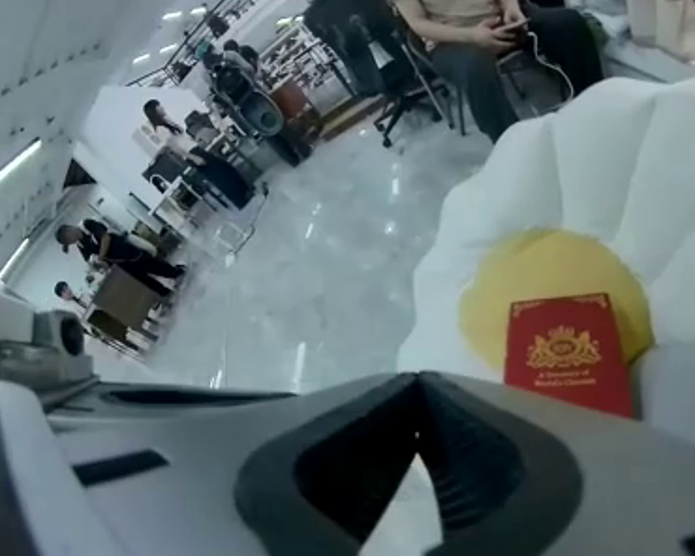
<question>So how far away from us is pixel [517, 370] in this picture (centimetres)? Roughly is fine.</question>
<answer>35</answer>
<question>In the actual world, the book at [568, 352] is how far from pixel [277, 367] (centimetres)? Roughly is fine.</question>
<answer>114</answer>
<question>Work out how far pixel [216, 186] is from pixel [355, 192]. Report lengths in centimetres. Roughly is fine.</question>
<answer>208</answer>
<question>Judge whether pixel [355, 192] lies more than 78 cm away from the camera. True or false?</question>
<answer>true</answer>
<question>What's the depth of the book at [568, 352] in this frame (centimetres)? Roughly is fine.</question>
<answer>31</answer>
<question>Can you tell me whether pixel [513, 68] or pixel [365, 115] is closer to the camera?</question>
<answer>pixel [513, 68]</answer>
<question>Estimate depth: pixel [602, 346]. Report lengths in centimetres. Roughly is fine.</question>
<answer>28</answer>
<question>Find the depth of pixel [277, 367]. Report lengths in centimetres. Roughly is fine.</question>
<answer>125</answer>
